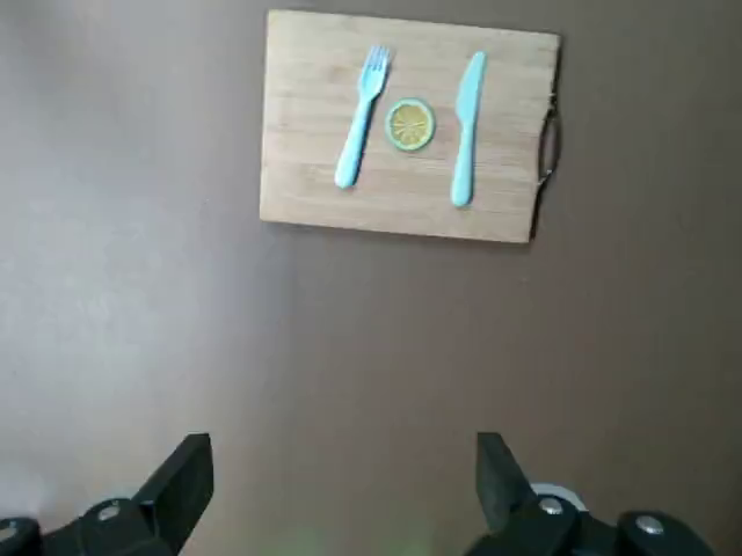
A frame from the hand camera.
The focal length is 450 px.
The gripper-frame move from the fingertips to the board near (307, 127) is 68 mm to the left, 188 mm up and 389 mm forward.
